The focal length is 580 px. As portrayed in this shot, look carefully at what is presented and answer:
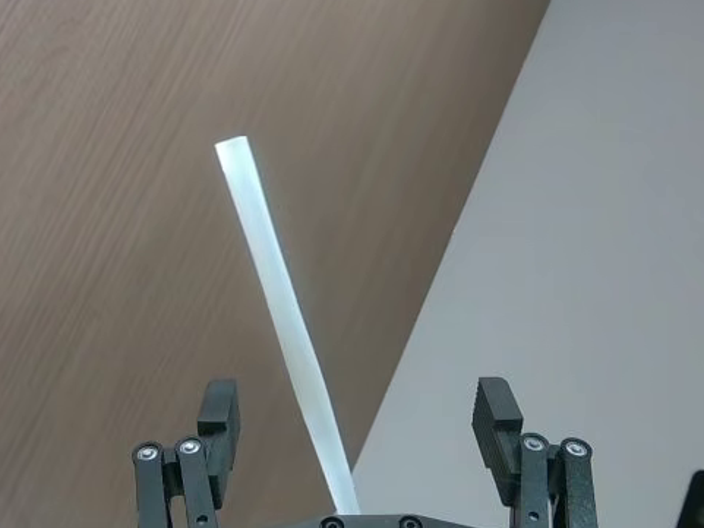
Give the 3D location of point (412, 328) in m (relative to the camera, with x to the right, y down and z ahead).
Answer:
(0.092, 0.099, 0.885)

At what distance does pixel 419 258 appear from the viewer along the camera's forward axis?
827 millimetres

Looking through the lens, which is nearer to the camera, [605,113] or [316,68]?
[316,68]

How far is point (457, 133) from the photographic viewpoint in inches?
32.03

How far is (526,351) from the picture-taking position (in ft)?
2.663

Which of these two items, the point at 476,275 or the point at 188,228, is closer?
the point at 188,228

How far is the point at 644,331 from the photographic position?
757mm

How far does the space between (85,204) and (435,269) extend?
0.616 metres

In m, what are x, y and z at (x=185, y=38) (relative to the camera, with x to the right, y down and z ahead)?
(-0.111, -0.150, 0.384)

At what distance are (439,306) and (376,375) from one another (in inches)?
5.82

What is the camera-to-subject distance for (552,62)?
919 millimetres

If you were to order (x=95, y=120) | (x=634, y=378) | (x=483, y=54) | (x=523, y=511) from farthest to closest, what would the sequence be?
(x=483, y=54) → (x=634, y=378) → (x=95, y=120) → (x=523, y=511)

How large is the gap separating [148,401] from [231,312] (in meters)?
0.104

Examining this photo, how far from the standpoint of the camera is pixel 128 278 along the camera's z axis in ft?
1.317

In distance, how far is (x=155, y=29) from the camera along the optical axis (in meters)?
0.363

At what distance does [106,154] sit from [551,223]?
2.164 feet

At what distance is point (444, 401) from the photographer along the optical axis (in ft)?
2.752

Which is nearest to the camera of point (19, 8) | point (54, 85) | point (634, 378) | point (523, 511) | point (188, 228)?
point (523, 511)

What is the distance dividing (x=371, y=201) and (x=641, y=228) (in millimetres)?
396

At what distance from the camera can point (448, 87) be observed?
74.5 centimetres

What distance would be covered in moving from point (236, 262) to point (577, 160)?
0.583 m

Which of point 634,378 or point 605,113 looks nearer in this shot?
point 634,378

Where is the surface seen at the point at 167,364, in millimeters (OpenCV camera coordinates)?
(-149, 82, 460)
